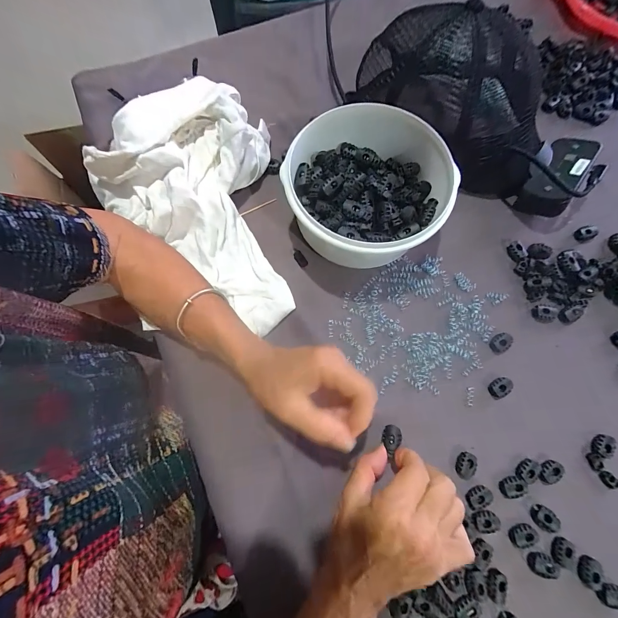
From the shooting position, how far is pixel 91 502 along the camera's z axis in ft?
0.630

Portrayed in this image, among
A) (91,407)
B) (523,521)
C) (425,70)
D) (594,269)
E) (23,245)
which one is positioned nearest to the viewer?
(23,245)

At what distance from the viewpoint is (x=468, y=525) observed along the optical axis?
265mm

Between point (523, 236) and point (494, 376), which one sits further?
point (523, 236)

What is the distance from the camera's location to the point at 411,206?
29.1cm

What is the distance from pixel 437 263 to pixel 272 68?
355mm

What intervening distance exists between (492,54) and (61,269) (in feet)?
1.552

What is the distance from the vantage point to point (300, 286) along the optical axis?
1.079 feet

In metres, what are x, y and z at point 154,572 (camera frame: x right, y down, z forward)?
(-0.121, 0.206, 0.231)

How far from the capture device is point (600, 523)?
27.0 centimetres

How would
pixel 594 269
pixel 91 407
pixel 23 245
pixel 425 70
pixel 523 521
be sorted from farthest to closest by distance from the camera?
pixel 425 70 > pixel 594 269 > pixel 523 521 > pixel 91 407 > pixel 23 245

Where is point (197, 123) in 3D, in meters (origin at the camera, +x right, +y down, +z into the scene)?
(-0.134, -0.222, 0.354)

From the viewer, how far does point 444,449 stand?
283 mm

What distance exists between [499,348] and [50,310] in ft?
1.375

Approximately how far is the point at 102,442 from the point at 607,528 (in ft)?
1.461

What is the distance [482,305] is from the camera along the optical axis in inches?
12.74

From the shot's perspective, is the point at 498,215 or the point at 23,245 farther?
the point at 498,215

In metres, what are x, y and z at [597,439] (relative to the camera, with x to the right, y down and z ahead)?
(0.280, 0.127, 0.286)

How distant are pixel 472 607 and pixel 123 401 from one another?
347mm

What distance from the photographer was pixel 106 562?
19.7cm

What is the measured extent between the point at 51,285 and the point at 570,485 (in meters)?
0.490

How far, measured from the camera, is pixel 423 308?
1.060ft

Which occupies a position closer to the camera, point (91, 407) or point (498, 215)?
point (91, 407)
